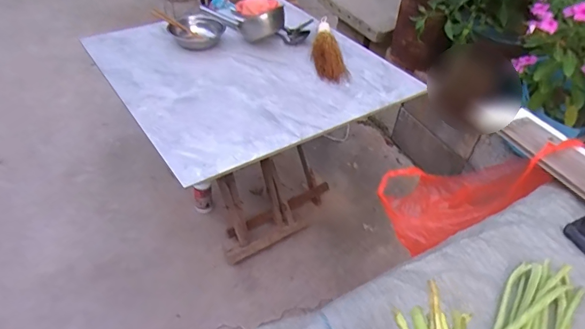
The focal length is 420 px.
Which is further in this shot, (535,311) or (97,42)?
(97,42)

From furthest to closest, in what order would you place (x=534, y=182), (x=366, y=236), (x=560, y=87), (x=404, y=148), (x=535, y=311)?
(x=404, y=148)
(x=366, y=236)
(x=560, y=87)
(x=534, y=182)
(x=535, y=311)

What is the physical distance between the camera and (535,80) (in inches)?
43.08

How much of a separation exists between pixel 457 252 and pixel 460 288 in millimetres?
52

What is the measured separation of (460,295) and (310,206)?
3.606 ft

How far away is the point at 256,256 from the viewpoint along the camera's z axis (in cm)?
136.6

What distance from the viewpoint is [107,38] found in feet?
4.195

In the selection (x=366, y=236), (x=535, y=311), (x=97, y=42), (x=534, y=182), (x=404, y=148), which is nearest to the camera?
(x=535, y=311)

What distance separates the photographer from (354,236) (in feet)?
4.831

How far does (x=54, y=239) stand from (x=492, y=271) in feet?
4.193

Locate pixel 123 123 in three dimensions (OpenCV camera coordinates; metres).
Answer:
(-0.698, -0.169, 1.730)

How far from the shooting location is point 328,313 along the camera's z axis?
0.477 metres

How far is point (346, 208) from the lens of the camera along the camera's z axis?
1588 mm

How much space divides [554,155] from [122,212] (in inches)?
50.79

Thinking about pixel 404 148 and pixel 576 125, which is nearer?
pixel 576 125

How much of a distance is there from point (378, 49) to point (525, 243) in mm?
1656

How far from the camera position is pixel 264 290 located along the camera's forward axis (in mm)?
1300

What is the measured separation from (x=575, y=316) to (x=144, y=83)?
1071mm

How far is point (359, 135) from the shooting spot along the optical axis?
6.278 ft

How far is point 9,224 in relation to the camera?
4.249 ft

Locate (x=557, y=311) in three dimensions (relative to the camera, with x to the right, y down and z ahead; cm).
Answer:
(29.9, 16.5, 48.5)

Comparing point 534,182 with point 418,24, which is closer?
point 534,182

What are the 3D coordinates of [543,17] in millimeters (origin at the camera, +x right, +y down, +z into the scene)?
(550, -323, 931)
